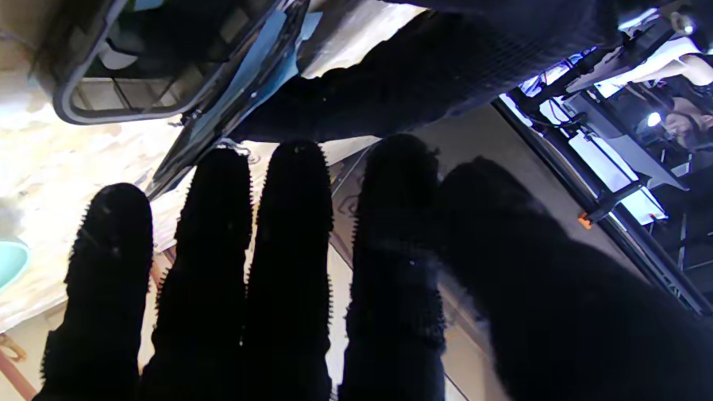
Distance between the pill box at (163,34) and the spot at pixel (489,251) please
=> 102 millimeters
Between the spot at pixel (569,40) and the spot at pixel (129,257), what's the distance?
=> 154 millimeters
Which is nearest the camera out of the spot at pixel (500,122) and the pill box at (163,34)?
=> The pill box at (163,34)
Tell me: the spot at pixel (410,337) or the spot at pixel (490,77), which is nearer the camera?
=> The spot at pixel (410,337)
